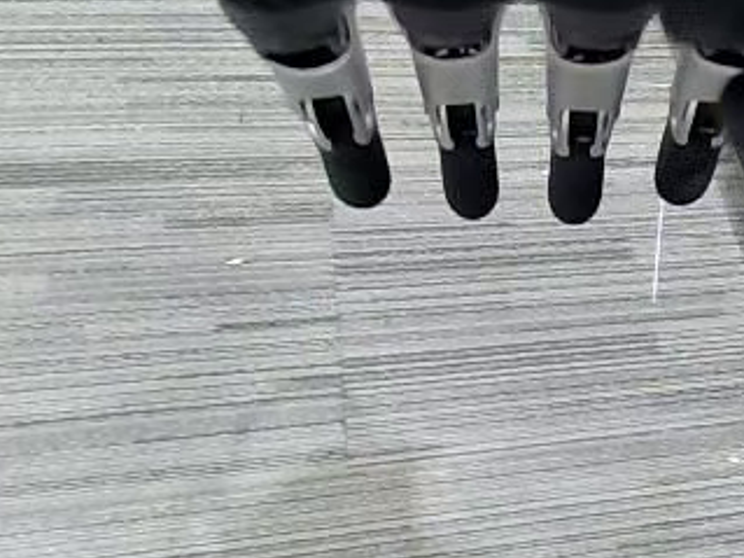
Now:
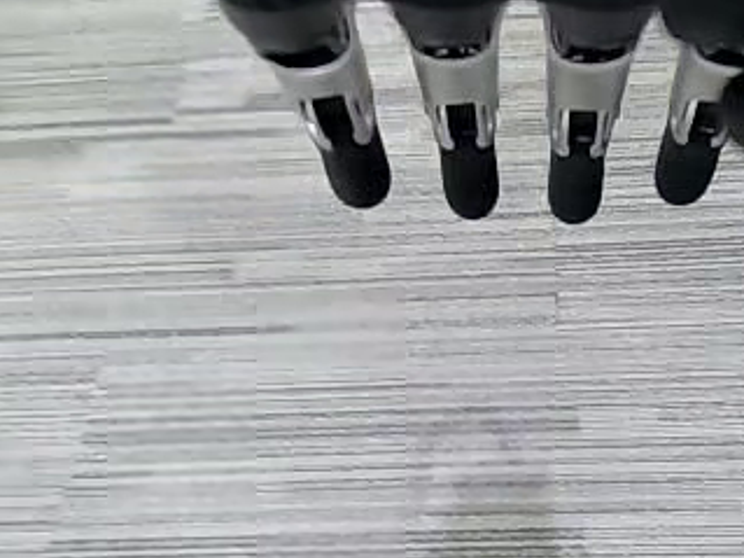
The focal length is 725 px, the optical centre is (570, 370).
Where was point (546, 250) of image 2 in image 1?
[327, 368]
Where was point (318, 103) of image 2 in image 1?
on the gripper
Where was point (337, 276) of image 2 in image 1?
[43, 419]
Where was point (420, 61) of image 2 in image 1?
on the gripper
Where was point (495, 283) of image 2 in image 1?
[262, 414]
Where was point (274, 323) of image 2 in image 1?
out of view
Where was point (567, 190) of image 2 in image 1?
on the gripper
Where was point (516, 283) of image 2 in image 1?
[290, 412]
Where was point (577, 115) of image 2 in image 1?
on the gripper
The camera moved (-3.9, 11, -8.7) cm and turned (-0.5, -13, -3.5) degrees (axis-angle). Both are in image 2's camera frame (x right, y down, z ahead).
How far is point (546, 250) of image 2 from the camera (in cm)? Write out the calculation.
Match in image 1: (327, 368)
Lens distortion: small
With the camera's turn undone = (327, 368) rotated by (0.5, 13, 3.5) degrees = (500, 353)
Parallax in y = 353 - 250 = 103 px
Pixels from centre = 353 - 370 = -17 px
Depth = (focal length * move down - pixels from centre * move ahead) / parallax = (725 * 11 - (-17) * (-8.7)) / 103 = (7975 - 147.9) / 103 = 7827.1 / 103 = 76.0 cm
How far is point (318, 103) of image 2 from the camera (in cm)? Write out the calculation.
Match in image 1: it moves with the camera, so can't triangulate
Depth by eye: about 15.2 cm
